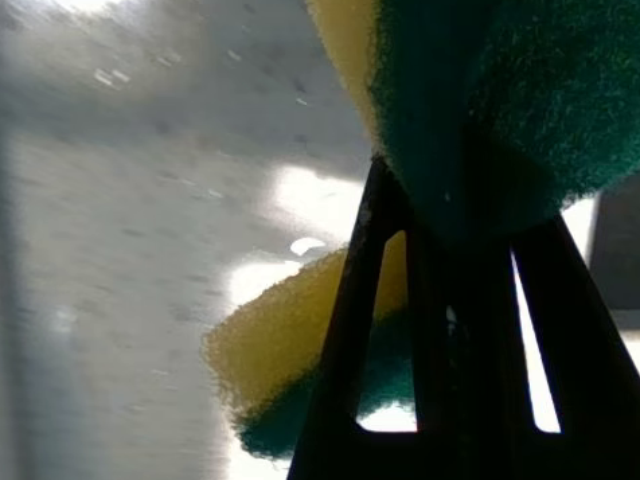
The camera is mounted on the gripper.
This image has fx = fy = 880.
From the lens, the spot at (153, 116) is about 21.2 cm away.
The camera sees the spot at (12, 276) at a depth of 22.6 cm.
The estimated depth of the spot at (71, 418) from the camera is 24.8 cm.
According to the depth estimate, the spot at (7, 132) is 21.1 cm from the camera.
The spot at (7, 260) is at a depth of 22.4 cm.
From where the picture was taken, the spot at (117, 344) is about 23.9 cm away.
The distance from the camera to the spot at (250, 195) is 22.3 cm.
